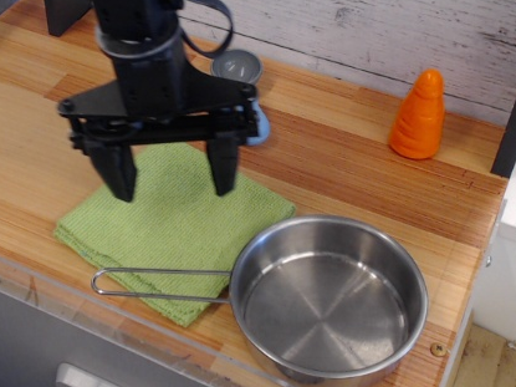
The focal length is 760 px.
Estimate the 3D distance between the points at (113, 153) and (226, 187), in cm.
6.5
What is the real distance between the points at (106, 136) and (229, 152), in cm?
6.6
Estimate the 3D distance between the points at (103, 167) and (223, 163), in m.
0.064
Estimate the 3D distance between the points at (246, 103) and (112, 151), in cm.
7.5
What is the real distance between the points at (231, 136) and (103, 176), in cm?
7.7
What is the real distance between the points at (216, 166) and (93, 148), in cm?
6.5
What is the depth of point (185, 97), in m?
0.384
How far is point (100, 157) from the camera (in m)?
0.399
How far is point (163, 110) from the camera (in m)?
0.377
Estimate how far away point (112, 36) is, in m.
0.348
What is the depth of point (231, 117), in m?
0.387
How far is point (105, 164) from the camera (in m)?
0.404
